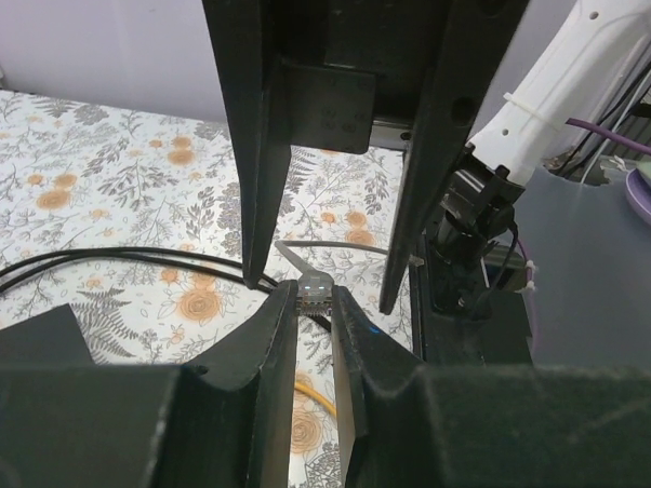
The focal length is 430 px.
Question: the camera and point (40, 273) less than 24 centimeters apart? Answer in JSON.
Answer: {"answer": false}

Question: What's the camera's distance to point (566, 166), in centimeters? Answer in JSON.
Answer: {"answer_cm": 73.0}

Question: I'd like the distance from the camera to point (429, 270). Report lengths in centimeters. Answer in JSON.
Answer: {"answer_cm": 52.5}

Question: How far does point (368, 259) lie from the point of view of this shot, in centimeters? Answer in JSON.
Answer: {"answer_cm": 53.8}

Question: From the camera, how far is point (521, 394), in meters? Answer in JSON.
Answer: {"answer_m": 0.033}

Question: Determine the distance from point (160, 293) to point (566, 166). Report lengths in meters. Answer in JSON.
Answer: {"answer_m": 0.679}

